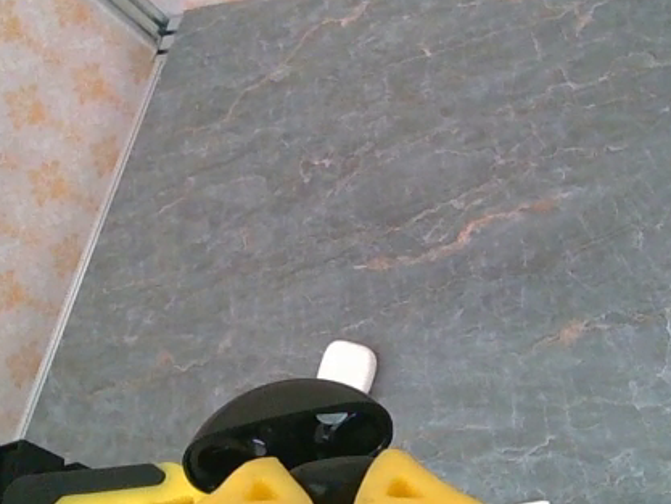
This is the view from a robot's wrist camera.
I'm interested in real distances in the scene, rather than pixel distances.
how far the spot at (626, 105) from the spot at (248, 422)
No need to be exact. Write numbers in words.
forty-three centimetres
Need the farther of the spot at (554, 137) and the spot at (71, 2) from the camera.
the spot at (71, 2)
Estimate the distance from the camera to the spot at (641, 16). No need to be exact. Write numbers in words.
forty-nine centimetres
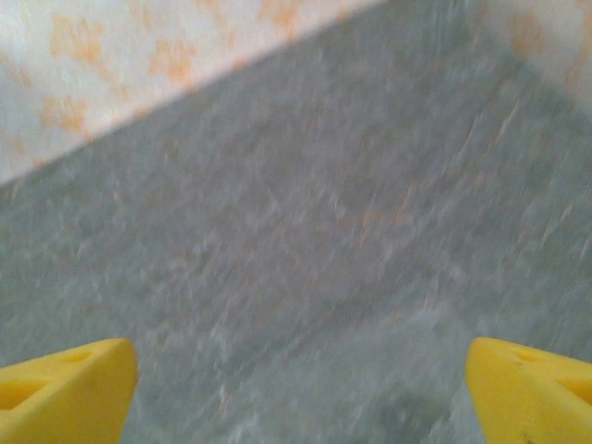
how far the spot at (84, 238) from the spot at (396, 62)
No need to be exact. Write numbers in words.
thirty-seven centimetres
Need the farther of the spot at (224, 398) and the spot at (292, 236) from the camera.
the spot at (292, 236)
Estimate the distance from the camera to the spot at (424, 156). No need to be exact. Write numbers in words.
thirty-two centimetres
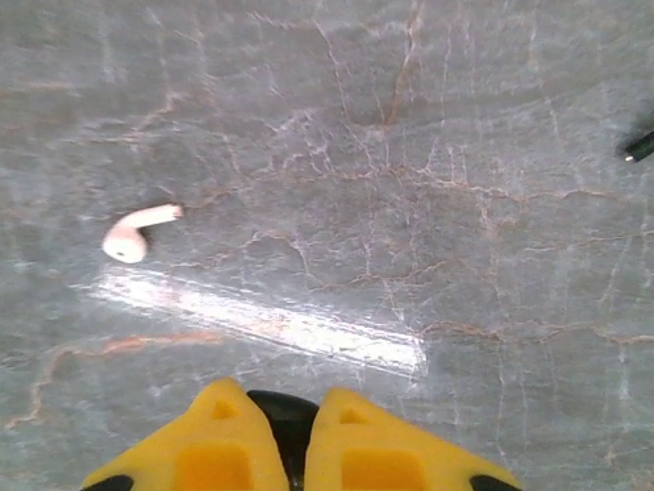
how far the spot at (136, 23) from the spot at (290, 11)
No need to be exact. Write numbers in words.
six centimetres
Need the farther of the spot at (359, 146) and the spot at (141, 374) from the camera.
the spot at (141, 374)
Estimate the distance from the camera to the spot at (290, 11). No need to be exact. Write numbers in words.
seventeen centimetres
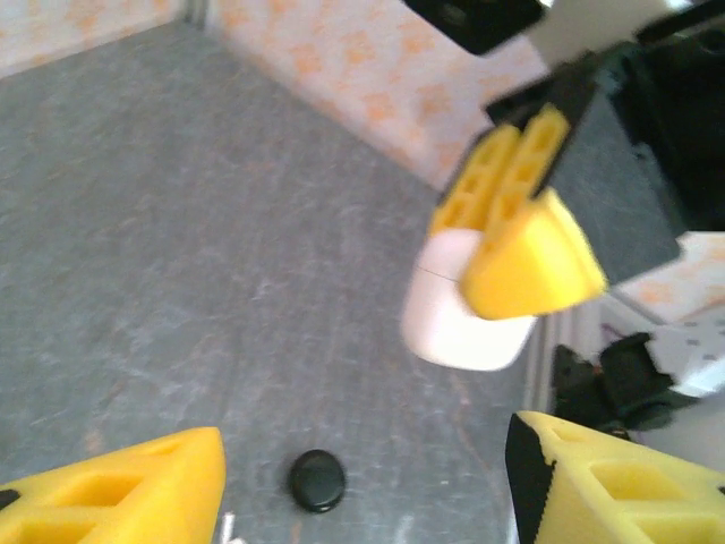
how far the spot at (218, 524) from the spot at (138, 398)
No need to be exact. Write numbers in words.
twelve centimetres
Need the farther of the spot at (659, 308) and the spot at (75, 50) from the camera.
the spot at (659, 308)
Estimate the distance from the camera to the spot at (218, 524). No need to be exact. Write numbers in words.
thirty-three centimetres
